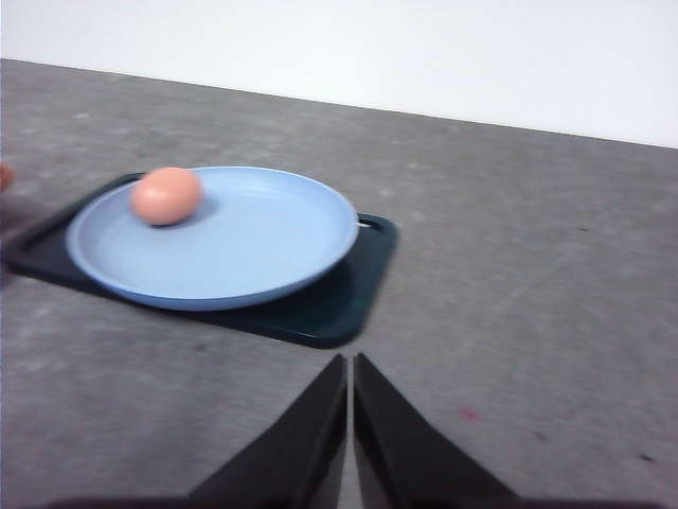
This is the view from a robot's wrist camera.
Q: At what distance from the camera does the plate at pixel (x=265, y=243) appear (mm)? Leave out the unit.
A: 377
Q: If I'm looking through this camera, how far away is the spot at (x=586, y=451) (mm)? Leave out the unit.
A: 248
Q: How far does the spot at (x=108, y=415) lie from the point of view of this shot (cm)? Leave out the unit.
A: 24.6
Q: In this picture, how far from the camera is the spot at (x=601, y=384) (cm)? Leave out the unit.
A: 28.8
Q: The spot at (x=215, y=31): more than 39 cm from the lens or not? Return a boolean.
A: true
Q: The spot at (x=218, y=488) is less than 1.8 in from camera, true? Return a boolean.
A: false
